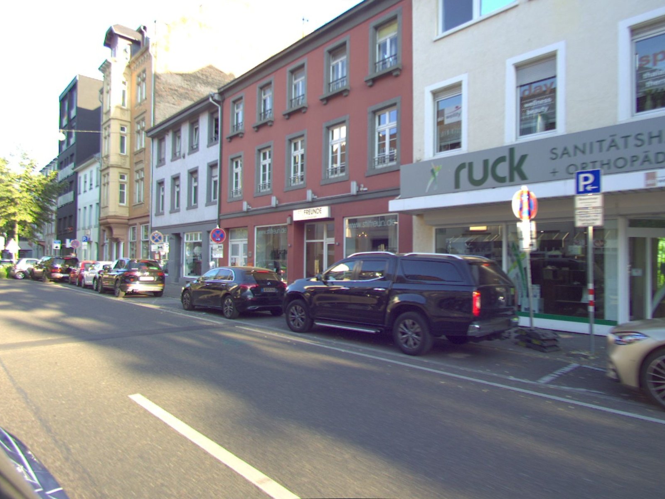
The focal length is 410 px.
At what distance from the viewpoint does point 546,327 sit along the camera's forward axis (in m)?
9.32

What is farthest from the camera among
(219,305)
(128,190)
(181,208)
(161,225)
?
(128,190)

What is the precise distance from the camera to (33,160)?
120ft

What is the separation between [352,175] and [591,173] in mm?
8071

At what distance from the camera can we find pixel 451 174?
9.92 metres

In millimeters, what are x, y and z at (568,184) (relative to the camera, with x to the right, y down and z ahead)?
(4492, -1194, 7695)

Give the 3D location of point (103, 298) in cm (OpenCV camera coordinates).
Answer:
(-950, 199, 1767)

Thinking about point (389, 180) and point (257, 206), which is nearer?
point (389, 180)

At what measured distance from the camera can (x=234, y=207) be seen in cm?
1998

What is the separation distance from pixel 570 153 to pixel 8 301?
1850 cm

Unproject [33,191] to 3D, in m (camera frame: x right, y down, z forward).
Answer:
(-25.06, -4.72, 35.84)

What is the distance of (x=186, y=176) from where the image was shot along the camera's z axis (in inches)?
948

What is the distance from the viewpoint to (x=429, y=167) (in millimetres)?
10358

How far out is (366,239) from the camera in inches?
790

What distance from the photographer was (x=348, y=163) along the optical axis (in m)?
14.3

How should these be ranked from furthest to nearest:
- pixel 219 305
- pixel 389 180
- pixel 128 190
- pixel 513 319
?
1. pixel 128 190
2. pixel 389 180
3. pixel 219 305
4. pixel 513 319

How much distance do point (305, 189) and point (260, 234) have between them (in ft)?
13.0

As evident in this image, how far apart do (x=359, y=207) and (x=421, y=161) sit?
2731mm

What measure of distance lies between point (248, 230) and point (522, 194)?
1338 centimetres

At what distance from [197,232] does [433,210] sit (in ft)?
51.1

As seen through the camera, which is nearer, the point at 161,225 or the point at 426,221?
the point at 426,221

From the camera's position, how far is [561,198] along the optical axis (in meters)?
8.75

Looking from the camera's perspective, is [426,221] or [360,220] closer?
[426,221]
